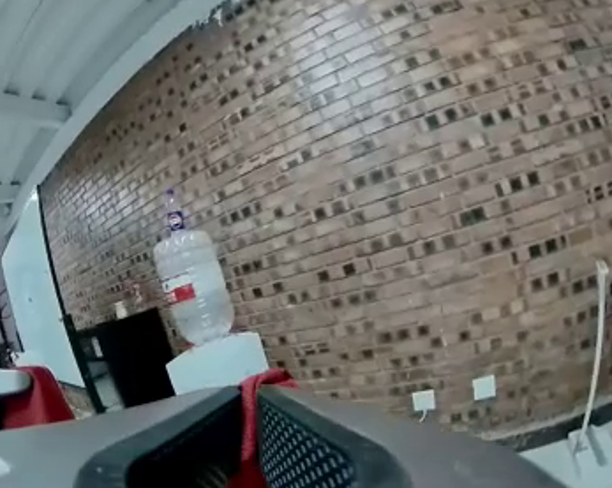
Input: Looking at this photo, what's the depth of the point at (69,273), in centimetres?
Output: 166.3 cm
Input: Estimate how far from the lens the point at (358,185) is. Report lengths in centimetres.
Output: 101.2 cm
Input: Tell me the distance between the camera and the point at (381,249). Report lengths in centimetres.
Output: 100.8 cm
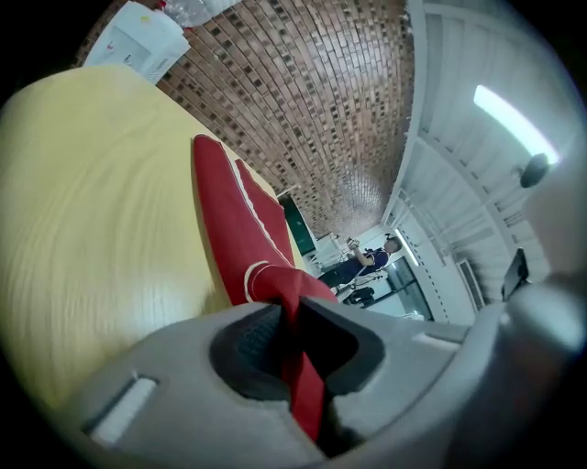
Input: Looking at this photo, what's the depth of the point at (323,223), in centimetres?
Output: 267.7 cm
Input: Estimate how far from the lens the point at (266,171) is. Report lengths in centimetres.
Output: 123.6 cm
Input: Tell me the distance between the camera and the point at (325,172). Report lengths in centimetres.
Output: 152.6 cm
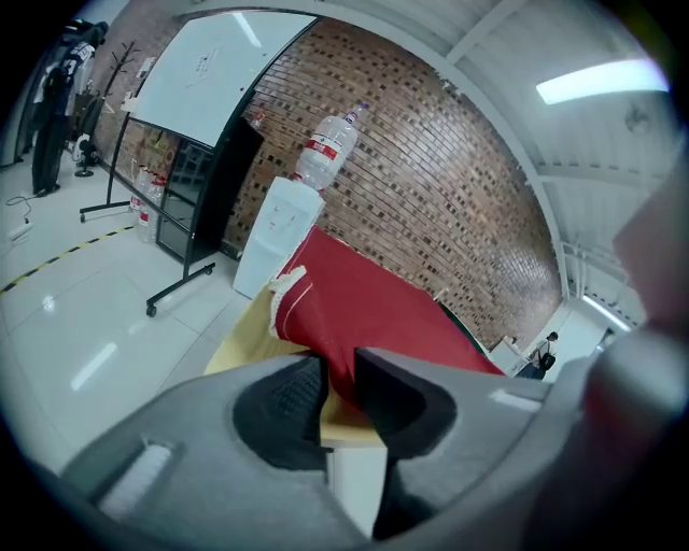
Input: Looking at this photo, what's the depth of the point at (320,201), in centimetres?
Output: 98.9 cm
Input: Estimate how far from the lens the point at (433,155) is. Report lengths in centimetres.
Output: 106.0 cm
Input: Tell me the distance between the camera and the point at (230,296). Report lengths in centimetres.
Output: 99.9 cm
